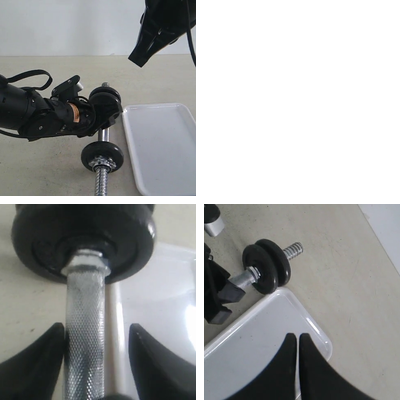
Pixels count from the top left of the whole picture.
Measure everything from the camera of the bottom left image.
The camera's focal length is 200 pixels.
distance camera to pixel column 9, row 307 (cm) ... 13.4
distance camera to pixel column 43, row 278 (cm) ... 14.9
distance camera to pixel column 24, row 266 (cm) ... 14.2
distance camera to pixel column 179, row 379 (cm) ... 6.3
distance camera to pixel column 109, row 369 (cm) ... 16.8
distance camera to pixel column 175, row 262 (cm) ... 24.9
